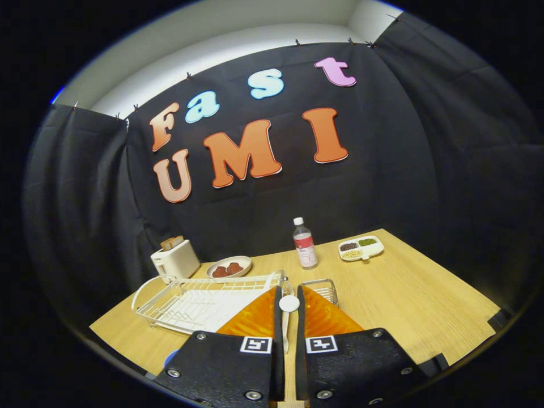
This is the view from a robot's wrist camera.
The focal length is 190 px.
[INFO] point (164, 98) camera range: 86 centimetres.
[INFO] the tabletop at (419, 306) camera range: 22 centimetres.
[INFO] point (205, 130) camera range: 84 centimetres.
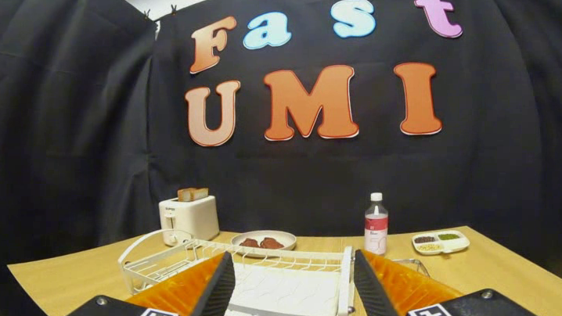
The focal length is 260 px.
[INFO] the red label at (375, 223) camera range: 56 centimetres.
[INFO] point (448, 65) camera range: 74 centimetres.
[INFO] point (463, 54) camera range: 72 centimetres.
